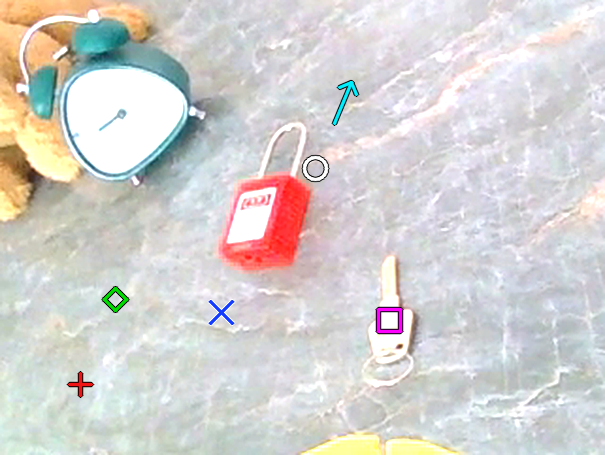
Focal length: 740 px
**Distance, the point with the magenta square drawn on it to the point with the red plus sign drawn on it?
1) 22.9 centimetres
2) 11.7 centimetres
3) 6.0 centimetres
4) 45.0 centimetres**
1) 22.9 centimetres

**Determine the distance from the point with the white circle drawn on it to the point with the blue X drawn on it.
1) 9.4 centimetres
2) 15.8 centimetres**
1) 9.4 centimetres

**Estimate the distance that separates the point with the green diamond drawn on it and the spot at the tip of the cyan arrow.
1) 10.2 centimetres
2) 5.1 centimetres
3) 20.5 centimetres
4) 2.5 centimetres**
3) 20.5 centimetres

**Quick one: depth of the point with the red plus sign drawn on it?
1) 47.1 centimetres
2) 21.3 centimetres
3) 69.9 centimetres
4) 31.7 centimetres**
1) 47.1 centimetres

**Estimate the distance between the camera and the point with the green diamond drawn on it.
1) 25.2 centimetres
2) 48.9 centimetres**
2) 48.9 centimetres

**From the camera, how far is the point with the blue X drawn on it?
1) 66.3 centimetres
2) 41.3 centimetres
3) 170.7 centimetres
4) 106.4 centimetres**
2) 41.3 centimetres

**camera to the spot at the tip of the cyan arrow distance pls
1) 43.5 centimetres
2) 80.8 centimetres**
1) 43.5 centimetres

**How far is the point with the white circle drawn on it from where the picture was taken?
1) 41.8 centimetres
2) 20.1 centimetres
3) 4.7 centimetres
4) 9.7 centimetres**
1) 41.8 centimetres

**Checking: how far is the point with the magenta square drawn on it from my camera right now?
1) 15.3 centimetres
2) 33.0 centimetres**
2) 33.0 centimetres

